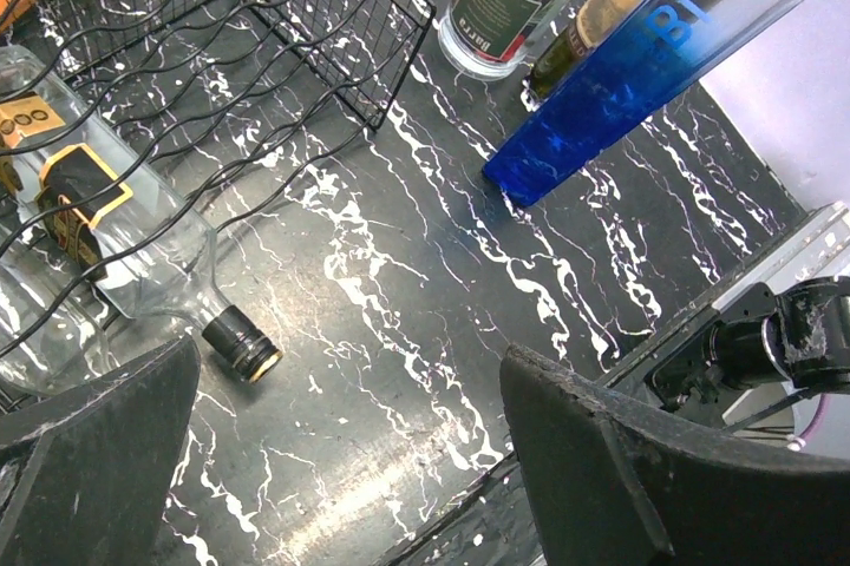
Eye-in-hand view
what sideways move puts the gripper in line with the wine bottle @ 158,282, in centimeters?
11.8 centimeters left
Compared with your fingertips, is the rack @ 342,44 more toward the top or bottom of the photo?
top
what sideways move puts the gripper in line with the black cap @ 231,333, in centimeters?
7.5 centimeters left
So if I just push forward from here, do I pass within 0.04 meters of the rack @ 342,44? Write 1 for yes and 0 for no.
0
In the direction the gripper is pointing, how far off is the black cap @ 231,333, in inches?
4.1 inches
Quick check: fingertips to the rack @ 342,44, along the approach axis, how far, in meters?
0.416 meters
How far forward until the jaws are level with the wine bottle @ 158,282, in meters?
0.123 meters
